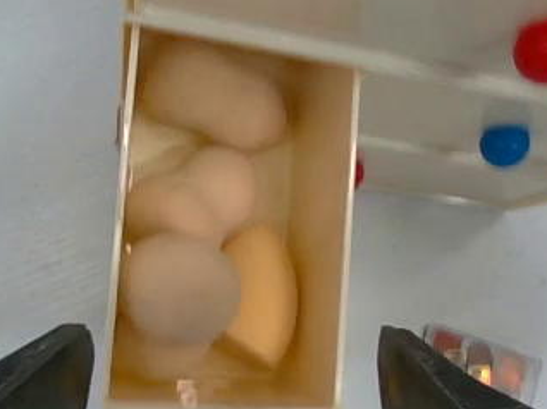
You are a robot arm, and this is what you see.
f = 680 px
For a person standing where the camera is and facing the same way, which hand, left or right, is nearer to the tan egg-shaped sponge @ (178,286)?

left

Suppose the right side of the image were blacked out. Would the tan egg-shaped sponge be hidden?

no

